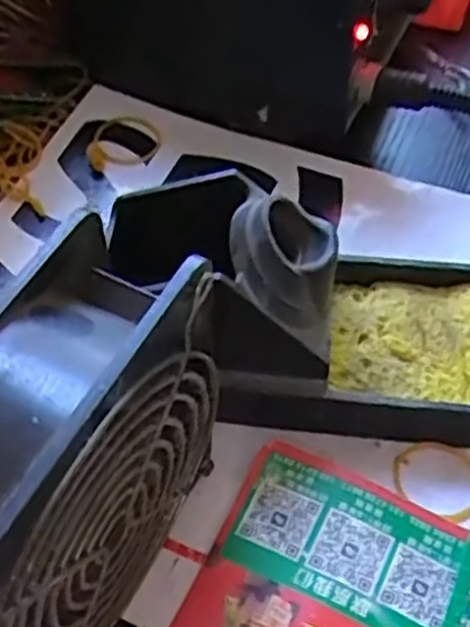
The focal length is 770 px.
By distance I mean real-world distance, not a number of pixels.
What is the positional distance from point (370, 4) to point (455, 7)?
4.41 inches

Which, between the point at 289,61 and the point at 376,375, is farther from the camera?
the point at 289,61

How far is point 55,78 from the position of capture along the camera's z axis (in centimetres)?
42.3

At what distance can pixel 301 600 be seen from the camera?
257mm

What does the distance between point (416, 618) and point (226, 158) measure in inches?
9.36

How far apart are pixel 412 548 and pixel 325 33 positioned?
22.2cm

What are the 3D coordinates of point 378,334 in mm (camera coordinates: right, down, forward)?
(56, 9, 312)

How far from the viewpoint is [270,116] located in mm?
401

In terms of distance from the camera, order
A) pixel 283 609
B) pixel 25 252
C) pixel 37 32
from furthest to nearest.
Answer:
pixel 37 32, pixel 25 252, pixel 283 609

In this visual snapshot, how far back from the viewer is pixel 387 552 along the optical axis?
0.27m

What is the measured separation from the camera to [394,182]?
1.300 feet

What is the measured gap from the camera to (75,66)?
1.390 feet

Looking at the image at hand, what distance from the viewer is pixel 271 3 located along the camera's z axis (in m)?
0.36

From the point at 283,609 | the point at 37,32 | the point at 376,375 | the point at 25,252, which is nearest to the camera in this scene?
the point at 283,609

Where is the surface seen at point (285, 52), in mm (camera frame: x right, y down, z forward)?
(22, -119, 376)

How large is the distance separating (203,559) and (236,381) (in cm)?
6.6

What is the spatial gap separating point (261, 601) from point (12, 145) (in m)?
0.26

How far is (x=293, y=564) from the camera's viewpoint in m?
0.27

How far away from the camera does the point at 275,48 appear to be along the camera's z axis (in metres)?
0.38

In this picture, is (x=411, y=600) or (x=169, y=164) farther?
(x=169, y=164)

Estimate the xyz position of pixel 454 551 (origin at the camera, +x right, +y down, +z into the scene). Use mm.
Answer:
(77, 84, 273)

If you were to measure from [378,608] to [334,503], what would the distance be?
0.04 meters
